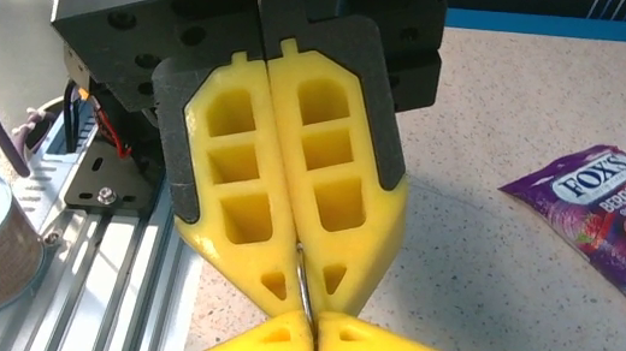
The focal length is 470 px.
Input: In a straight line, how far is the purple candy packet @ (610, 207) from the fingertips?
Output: It's 0.383 metres.
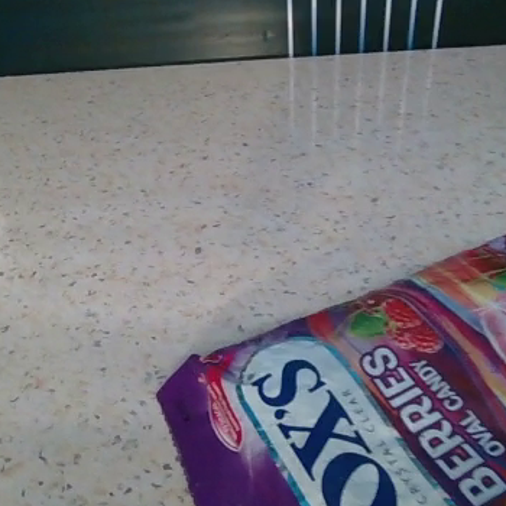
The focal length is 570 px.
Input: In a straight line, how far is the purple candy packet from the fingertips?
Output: It's 0.078 metres.
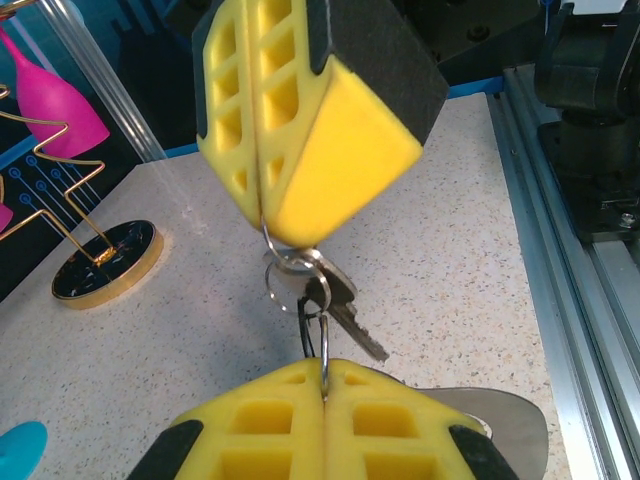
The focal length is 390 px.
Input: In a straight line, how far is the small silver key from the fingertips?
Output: It's 0.025 metres.
